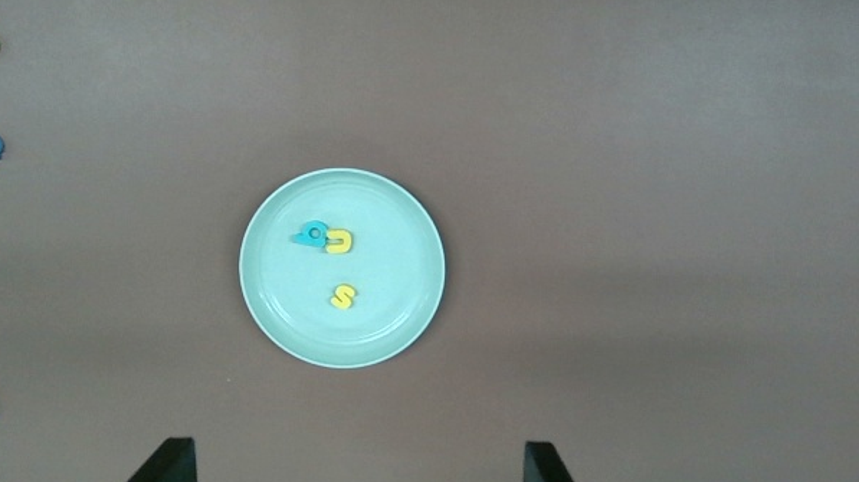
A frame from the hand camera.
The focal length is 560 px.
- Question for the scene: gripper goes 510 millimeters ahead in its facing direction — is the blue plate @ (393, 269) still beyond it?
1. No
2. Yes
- 1.
